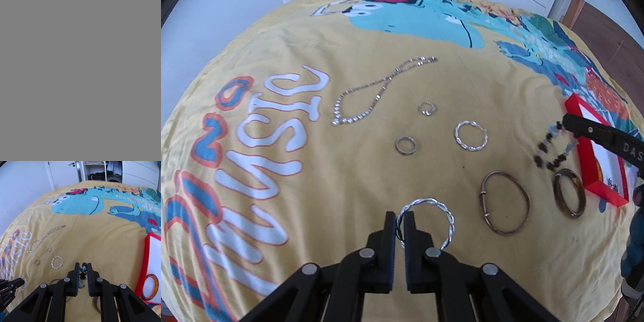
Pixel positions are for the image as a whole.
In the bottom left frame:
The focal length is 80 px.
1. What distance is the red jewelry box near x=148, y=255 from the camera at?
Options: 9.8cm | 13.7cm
13.7cm
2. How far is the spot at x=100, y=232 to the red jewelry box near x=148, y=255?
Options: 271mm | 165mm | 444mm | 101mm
165mm
